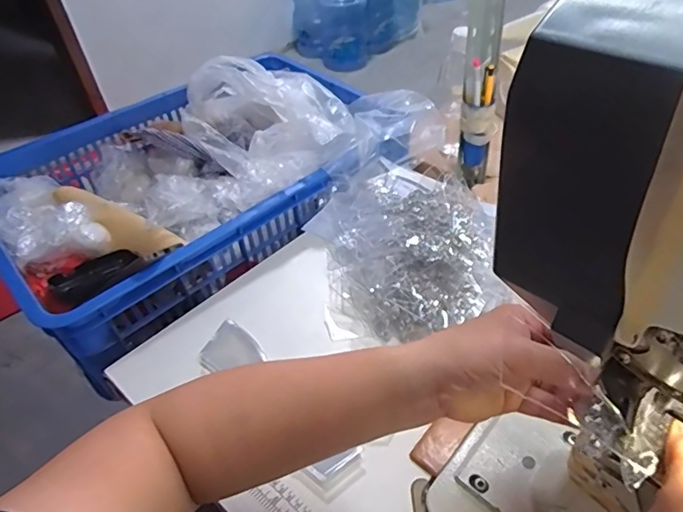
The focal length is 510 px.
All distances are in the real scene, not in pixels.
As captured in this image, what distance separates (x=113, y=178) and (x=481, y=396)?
0.771 metres

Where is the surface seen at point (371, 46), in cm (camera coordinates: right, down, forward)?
(16.4, -112.0, 271.7)

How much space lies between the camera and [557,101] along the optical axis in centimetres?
17.0

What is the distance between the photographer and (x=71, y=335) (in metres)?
0.582

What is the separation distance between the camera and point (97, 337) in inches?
23.91

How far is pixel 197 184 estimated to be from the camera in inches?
28.87

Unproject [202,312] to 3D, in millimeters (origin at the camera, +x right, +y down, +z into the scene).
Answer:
(-170, 69, 633)

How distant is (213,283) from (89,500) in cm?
41.8

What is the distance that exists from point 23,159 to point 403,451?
28.28 inches

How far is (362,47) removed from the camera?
8.826 feet

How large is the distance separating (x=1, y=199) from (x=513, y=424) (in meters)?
0.768

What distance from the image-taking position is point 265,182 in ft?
2.243

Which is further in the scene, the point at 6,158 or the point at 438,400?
the point at 6,158

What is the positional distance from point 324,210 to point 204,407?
45.1 cm

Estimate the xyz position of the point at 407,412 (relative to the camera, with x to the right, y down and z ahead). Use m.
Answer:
(0.042, 0.099, 0.321)

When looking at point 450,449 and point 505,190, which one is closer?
point 505,190

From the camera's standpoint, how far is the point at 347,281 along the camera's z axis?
24.91 inches

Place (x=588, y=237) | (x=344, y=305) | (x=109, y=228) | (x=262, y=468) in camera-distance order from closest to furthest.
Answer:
(x=588, y=237) → (x=262, y=468) → (x=344, y=305) → (x=109, y=228)

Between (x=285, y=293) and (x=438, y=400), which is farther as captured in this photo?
(x=285, y=293)

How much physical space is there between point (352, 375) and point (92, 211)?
570 mm

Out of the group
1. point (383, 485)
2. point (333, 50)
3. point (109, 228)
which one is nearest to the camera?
point (383, 485)

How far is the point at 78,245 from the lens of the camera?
0.686m

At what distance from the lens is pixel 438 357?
1.016 feet
